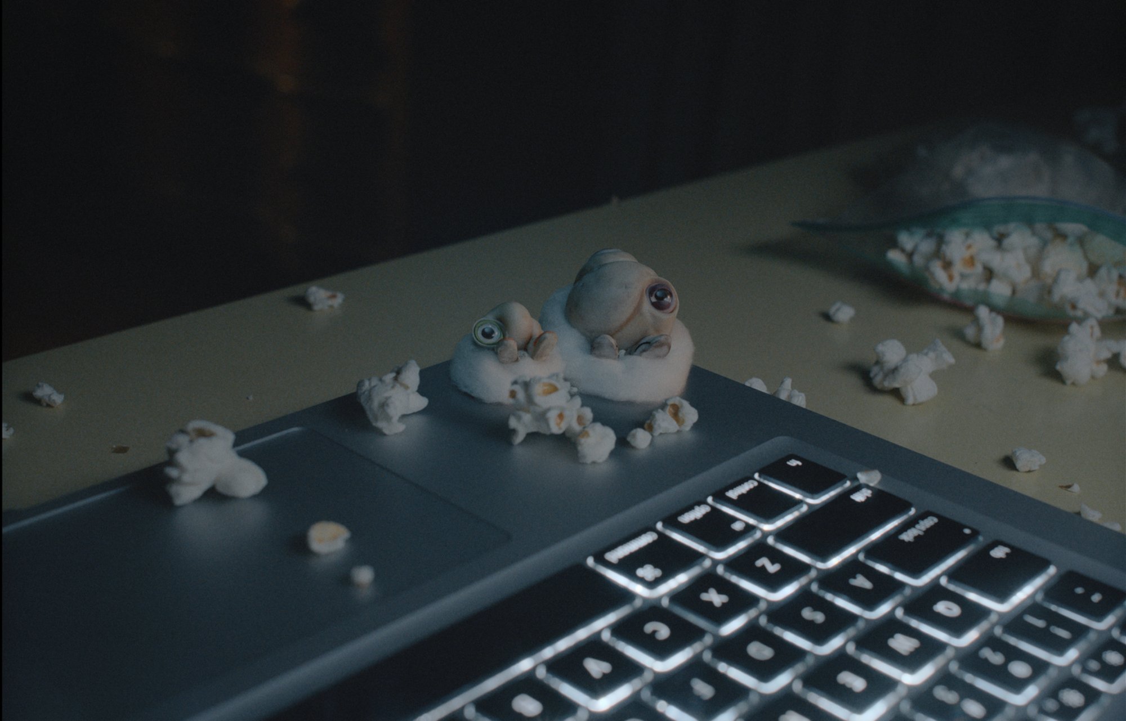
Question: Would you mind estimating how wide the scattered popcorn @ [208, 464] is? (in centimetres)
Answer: 2.4 cm.

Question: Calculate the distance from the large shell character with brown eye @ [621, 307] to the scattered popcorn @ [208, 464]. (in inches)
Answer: 4.5 in.

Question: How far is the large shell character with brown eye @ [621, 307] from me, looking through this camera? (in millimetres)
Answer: 421 mm.

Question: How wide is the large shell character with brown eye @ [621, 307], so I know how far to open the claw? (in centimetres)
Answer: 3.1 cm.

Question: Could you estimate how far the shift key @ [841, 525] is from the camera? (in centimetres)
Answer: 37.9 cm.

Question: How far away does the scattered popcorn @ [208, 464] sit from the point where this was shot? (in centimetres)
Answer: 36.8 cm.

